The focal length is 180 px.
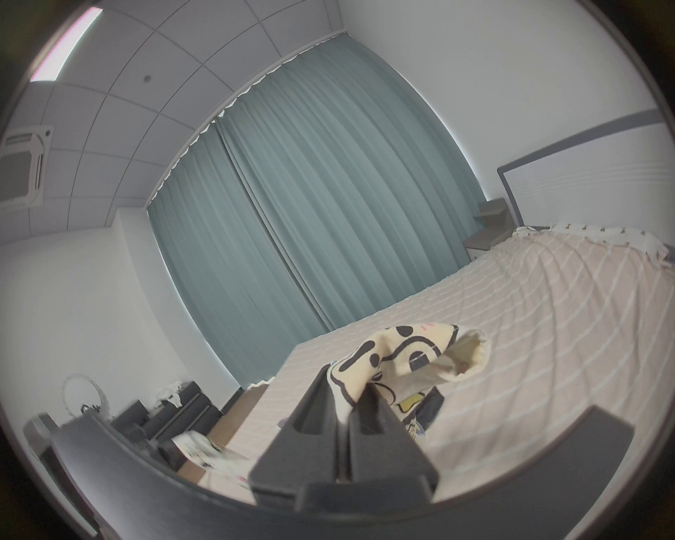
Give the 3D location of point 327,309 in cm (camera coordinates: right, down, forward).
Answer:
(-8.8, 34.2, 159.1)

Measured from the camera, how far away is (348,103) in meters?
1.213

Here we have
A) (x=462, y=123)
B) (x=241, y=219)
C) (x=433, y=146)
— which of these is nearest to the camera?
(x=462, y=123)

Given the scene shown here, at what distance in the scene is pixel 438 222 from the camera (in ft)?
4.377

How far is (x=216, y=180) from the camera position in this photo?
4.966 ft

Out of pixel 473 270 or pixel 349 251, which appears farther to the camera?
pixel 349 251

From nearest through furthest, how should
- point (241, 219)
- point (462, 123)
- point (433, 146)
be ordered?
point (462, 123) < point (433, 146) < point (241, 219)

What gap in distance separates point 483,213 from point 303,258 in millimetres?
1543

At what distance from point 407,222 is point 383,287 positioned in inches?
21.93

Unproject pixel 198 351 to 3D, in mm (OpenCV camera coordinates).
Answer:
(-1677, 979, 1753)

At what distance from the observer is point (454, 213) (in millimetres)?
1311

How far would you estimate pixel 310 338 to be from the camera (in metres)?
1.661

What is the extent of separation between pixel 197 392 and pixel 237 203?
6.827 ft

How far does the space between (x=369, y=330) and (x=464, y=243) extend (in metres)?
1.091

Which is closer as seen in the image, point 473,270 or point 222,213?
point 473,270

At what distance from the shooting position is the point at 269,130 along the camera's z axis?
53.33 inches

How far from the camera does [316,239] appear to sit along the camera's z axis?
4.860 feet

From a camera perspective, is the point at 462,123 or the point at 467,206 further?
the point at 467,206

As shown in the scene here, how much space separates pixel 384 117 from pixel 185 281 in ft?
8.908

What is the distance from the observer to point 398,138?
1.235 meters

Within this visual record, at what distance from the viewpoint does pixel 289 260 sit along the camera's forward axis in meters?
1.539

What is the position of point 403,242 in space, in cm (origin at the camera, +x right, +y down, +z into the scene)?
(51.8, -22.4, 138.0)

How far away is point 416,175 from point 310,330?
5.316 ft
